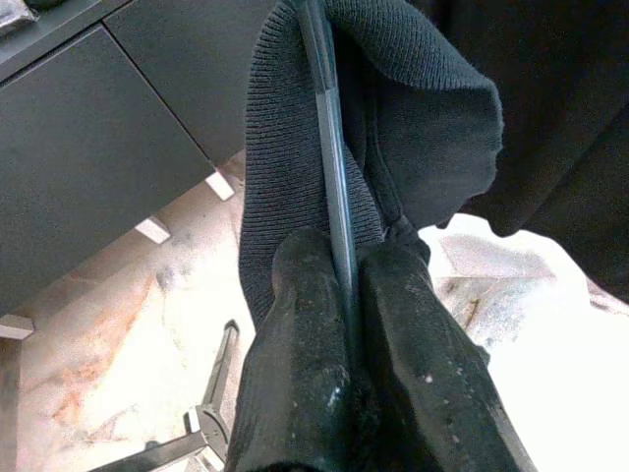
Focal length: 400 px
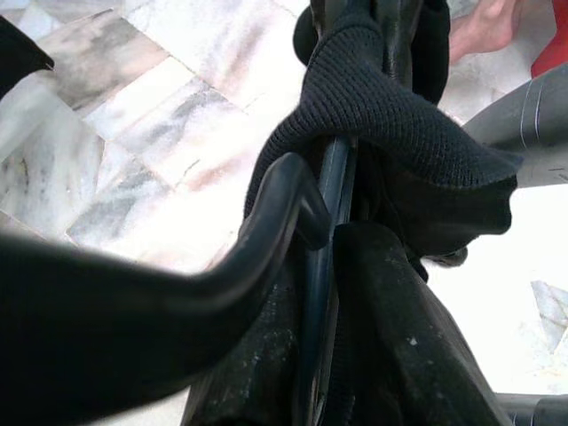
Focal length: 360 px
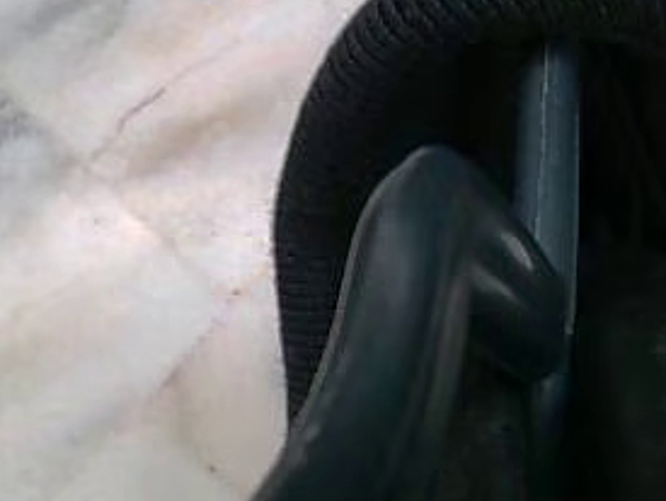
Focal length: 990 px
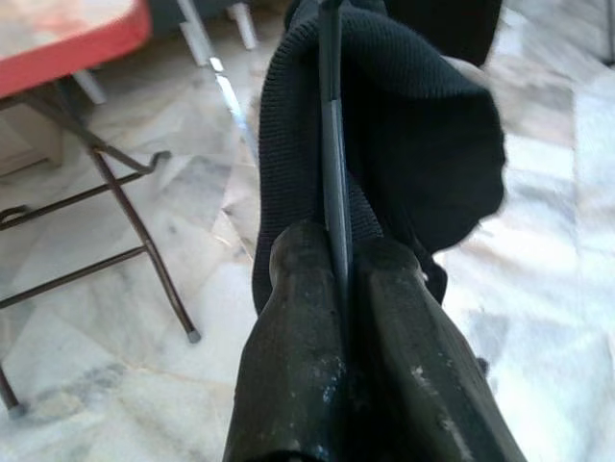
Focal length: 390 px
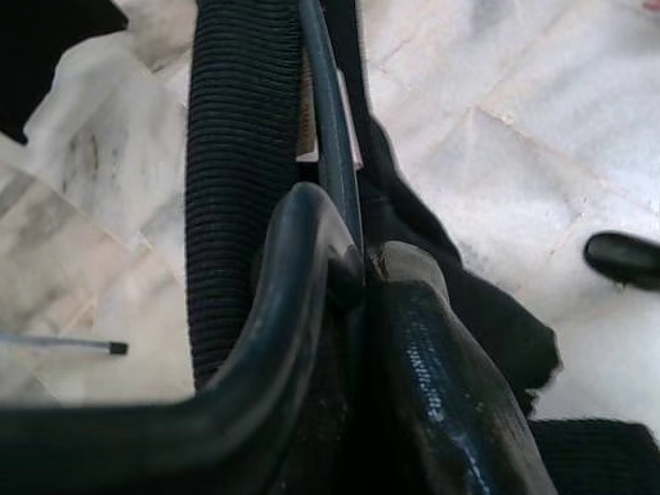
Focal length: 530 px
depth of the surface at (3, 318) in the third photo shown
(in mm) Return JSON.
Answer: {"estimate_mm": 933}
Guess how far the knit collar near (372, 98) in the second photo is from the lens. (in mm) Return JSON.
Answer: {"estimate_mm": 83}
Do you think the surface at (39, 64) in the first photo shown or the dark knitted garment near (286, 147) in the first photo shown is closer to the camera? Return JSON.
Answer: {"estimate": "dark knitted garment near (286, 147) in the first photo shown"}
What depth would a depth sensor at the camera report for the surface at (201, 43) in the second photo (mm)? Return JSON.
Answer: {"estimate_mm": 1062}
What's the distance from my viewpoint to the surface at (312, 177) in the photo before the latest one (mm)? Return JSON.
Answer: {"estimate_mm": 102}
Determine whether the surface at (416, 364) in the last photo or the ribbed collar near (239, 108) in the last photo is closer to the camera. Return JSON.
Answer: {"estimate": "surface at (416, 364) in the last photo"}
